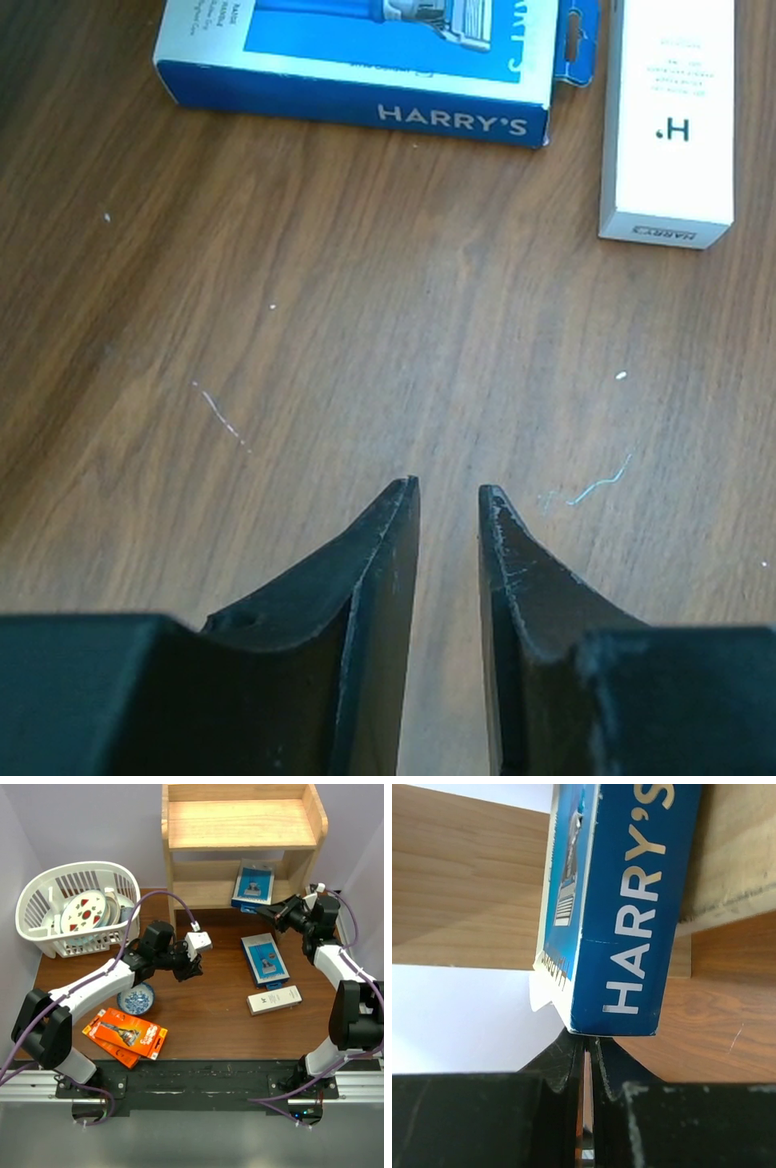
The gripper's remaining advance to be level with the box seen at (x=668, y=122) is 21.6 cm.
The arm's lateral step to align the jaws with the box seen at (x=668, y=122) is 9.9 cm to the right.
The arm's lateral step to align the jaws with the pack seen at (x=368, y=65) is 4.5 cm to the left.
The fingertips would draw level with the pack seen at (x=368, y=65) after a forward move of 23.5 cm.
